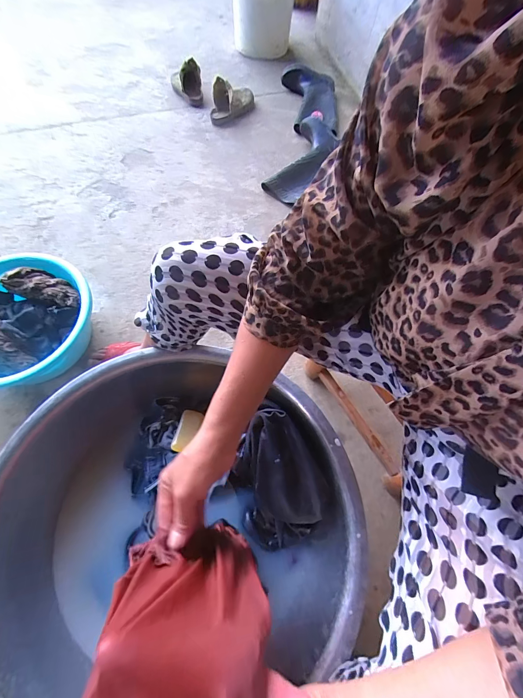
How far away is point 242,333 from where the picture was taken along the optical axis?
361 millimetres

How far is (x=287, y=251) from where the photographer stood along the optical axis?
32.8 cm

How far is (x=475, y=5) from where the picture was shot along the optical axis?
14.1cm

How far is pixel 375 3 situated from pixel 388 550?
6.420 feet

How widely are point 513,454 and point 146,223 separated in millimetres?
1133

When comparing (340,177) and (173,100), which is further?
(173,100)

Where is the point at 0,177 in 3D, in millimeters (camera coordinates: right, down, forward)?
(-938, -617, 1122)

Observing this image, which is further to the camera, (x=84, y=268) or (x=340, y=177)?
(x=84, y=268)

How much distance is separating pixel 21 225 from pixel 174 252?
0.99m

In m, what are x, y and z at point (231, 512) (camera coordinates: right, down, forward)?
(-0.061, 0.338, 0.645)

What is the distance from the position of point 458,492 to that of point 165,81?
1928mm

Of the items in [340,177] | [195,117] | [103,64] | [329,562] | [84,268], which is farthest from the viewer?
[103,64]

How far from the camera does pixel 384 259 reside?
296mm

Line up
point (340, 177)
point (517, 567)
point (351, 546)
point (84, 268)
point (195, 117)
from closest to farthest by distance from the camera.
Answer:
point (340, 177), point (517, 567), point (351, 546), point (84, 268), point (195, 117)

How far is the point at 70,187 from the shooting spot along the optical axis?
113.5 centimetres

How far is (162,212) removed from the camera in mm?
1091

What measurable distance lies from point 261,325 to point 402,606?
331mm

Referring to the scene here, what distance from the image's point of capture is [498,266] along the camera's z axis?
0.18 m

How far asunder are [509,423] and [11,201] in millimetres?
1464

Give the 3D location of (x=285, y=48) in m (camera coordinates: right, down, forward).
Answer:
(0.133, -1.675, 1.740)

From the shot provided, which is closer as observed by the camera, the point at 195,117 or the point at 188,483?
the point at 188,483

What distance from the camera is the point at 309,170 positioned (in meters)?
1.16

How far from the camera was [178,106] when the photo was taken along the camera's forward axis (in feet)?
4.42
